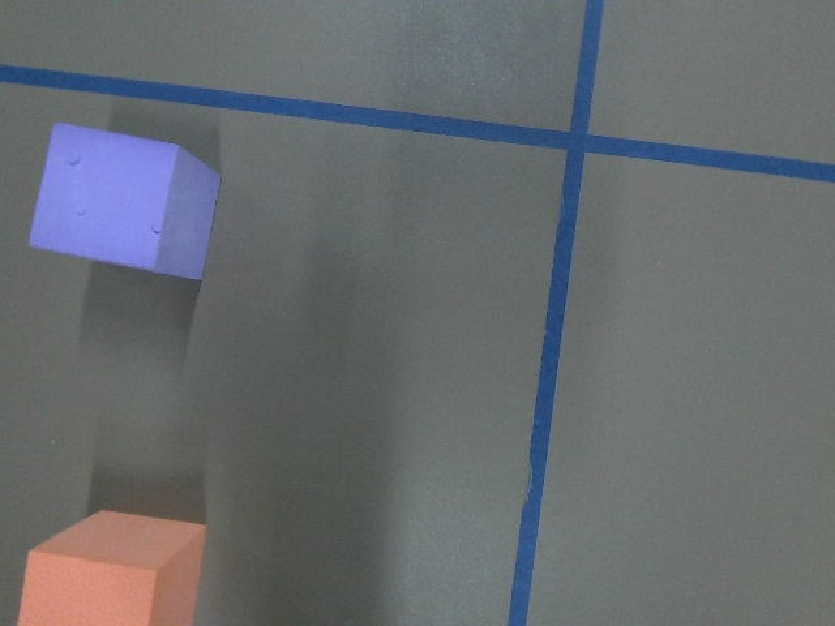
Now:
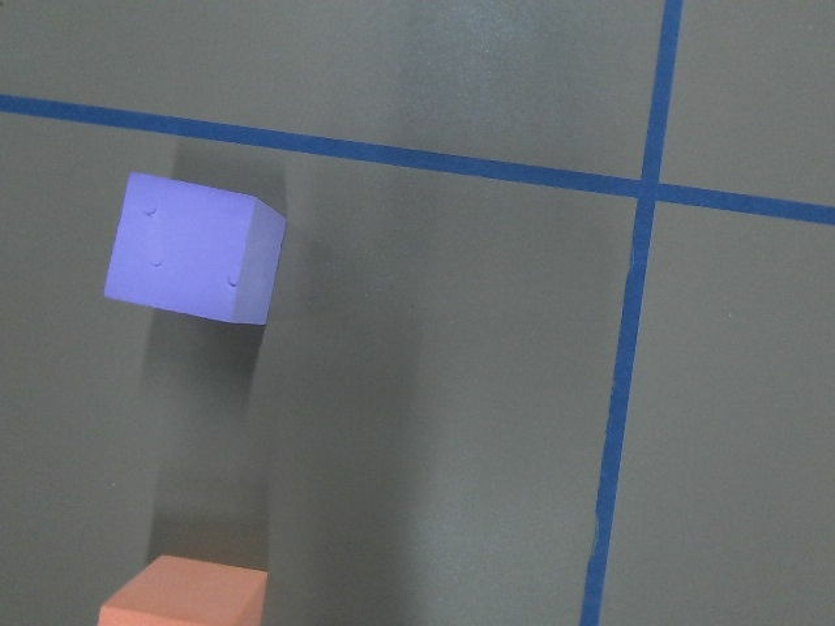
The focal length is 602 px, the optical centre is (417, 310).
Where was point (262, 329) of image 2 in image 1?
[199, 284]
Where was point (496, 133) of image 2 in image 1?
[429, 89]
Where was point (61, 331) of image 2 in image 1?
out of view
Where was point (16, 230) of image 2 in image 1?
out of view
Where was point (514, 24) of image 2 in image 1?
out of view
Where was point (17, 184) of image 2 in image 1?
out of view
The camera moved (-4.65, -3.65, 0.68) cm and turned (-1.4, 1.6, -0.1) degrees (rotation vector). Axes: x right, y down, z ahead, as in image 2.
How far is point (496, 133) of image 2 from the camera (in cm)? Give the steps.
Match in image 1: (429, 89)
Lens distortion: small
With the camera's turn undone = (429, 89) rotated by (1.4, -1.6, 0.1) degrees = (413, 72)
Parallax in x = 413 − 496 = -83 px
Pixels from centre = 413 − 417 = -4 px
Depth = (focal length × move right − pixels from centre × move ahead) / parallax = (602 × (-4.65) − (-4) × 0.68) / (-83) = (-2799.3 − (-2.72)) / (-83) = -2796.58 / (-83) = 33.7 cm
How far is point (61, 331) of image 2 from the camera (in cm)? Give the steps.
Match in image 1: out of view, so can't triangulate
Estimated depth ≈ 33.9 cm
